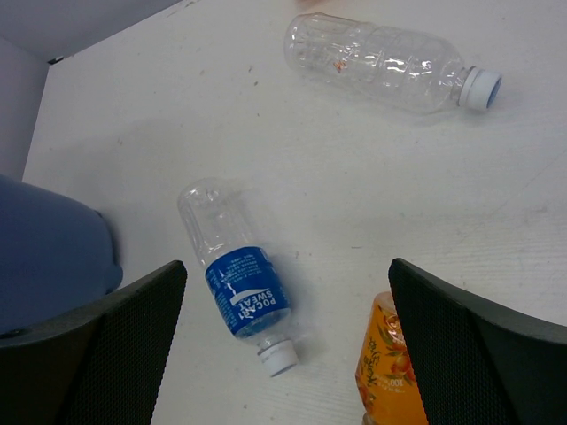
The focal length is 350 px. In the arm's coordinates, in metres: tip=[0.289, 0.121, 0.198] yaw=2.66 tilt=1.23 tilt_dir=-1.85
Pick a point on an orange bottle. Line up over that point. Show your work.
Orange bottle: pixel (389, 367)
Where the gripper would land: (394, 292)
Gap right in the image ≈ 0.009 m
Gap up in the image ≈ -0.054 m
Image right, in the arm's axes = (cos(yaw), sin(yaw)) = (cos(2.66), sin(2.66)) = (-0.886, 0.463)
Image up, in the arm's axes = (-sin(yaw), cos(yaw)) = (-0.463, -0.886)
Move = gap right · image right + gap up · image up = 0.009 · (-0.886, 0.463) + (-0.054) · (-0.463, -0.886) = (0.017, 0.052) m
Target = tip + move = (0.289, 0.121) + (0.017, 0.052) = (0.306, 0.173) m
Length of the move = √(0.017² + 0.052²) = 0.055 m
Lined up before the move (within 0.02 m)? 0.055 ≥ 0.02, so no
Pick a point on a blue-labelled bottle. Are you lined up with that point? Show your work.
Blue-labelled bottle: pixel (235, 270)
Where the gripper would land: (394, 292)
Gap right in the image ≈ -0.127 m
Gap up in the image ≈ 0.021 m
Image right, in the arm's axes = (cos(yaw), sin(yaw)) = (cos(2.66), sin(2.66)) = (-0.886, 0.463)
Image up, in the arm's axes = (-sin(yaw), cos(yaw)) = (-0.463, -0.886)
Move = gap right · image right + gap up · image up = -0.127 · (-0.886, 0.463) + 0.021 · (-0.463, -0.886) = (0.103, -0.077) m
Target = tip + move = (0.289, 0.121) + (0.103, -0.077) = (0.392, 0.044) m
Length of the move = √(0.103² + (-0.077)²) = 0.129 m
Lined up (within 0.02 m)? 0.129 ≥ 0.02, so no
